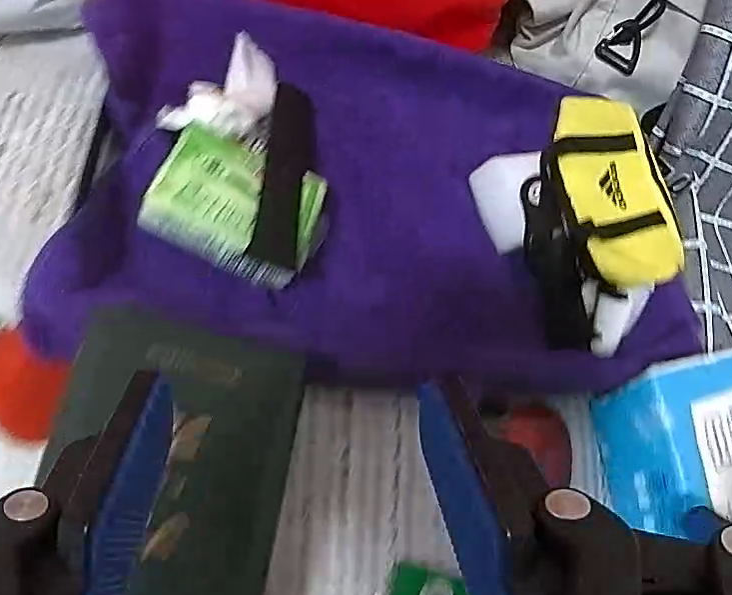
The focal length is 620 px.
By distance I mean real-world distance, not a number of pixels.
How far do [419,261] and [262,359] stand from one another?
0.14 metres

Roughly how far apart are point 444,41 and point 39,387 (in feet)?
1.06

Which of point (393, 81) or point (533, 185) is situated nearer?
point (533, 185)

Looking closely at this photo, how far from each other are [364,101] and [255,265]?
15.3 cm

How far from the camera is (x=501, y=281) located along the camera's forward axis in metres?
0.33

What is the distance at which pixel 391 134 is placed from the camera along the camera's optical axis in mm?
357

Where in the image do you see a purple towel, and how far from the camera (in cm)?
(386, 257), 31.5 cm

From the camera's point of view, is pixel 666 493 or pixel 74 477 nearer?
pixel 74 477

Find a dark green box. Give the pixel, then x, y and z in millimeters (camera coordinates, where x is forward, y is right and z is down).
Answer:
[197, 496], at (178, -51, 63)

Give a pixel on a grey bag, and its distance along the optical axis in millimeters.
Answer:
(605,5), 378 millimeters

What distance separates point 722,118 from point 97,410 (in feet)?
1.33

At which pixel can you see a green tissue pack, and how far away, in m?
[205,187], 0.256 m

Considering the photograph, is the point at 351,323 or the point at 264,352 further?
the point at 351,323

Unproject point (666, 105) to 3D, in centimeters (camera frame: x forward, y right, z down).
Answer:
(39.5, 22.4, -13.2)

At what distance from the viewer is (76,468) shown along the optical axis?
8.4 centimetres

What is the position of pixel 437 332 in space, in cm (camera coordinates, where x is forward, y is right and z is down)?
(30.4, 3.6, 1.8)

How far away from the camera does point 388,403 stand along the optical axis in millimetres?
284

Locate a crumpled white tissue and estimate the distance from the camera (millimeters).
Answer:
(235, 92), 300 millimeters

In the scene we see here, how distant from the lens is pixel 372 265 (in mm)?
310

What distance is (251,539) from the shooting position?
7.07 inches

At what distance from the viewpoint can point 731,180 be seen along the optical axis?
1.319ft

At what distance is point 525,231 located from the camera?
321mm

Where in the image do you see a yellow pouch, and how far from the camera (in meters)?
(605, 187), 0.312 meters
